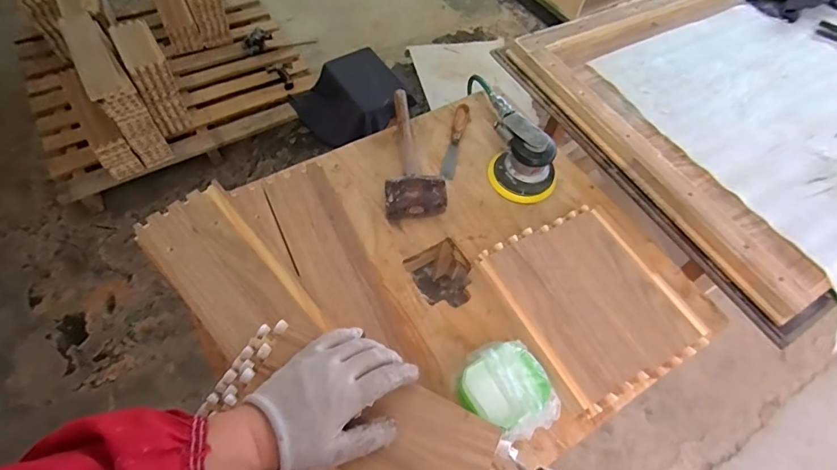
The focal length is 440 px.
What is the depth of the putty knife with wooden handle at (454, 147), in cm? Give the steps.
Edge pixels: (466, 104), (445, 179)
Real size ≈ 14.0 cm
Size in the image = √((466 - 445)² + (179 - 104)²) = 78 px
Distance from the camera = focal length × real size / size in the image = 440 × 14.0 / 78 = 79.0 cm
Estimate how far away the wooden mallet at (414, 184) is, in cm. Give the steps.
Edge pixels: (403, 90), (410, 218)
Real size ≈ 21.7 cm
Size in the image = √((410 - 403)² + (218 - 90)²) = 128 px
Distance from the camera = focal length × real size / size in the image = 440 × 21.7 / 128 = 74.6 cm
